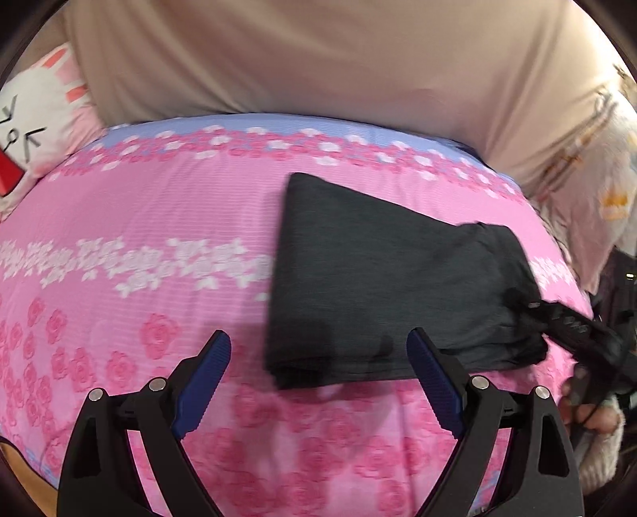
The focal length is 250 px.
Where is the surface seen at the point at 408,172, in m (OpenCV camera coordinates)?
(0.159, -0.175, 0.399)

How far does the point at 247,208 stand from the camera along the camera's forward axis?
27.3 cm

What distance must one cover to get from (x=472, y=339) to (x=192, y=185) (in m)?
0.366

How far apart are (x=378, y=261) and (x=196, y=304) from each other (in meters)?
0.161

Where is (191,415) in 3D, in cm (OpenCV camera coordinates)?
(-4.3, 5.0, 6.4)

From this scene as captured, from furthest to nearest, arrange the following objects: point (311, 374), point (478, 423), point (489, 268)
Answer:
point (489, 268) → point (311, 374) → point (478, 423)

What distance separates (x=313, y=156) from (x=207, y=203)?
0.194 metres

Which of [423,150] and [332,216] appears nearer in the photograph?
[332,216]

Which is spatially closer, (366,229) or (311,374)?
(311,374)

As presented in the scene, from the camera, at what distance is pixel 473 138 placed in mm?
497

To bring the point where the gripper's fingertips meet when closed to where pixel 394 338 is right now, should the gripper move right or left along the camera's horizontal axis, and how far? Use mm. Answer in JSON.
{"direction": "right", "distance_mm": 54}

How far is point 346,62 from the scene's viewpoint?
1.055ft

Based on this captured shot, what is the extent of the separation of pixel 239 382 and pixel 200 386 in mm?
95

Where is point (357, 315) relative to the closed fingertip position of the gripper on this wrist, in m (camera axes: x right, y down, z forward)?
(0.027, -0.001, 0.042)

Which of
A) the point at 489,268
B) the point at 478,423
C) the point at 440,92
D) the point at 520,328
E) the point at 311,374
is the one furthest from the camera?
the point at 440,92

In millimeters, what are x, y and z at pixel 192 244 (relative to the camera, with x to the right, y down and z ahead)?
(-131, -25, 227)

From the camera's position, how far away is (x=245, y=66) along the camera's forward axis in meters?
0.329

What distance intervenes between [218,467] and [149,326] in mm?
125

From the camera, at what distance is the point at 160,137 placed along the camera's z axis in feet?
1.190

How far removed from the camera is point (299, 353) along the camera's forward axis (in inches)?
5.89

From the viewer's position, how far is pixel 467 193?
40.7cm

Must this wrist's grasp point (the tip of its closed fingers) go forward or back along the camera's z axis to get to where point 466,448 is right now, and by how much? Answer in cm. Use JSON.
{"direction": "back", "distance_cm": 8.9}

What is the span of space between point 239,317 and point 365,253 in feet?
0.394

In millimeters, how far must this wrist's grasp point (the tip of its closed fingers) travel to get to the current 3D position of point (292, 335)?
33

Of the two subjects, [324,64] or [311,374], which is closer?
[311,374]

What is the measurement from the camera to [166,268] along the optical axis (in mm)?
204

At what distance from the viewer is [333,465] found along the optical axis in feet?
0.431
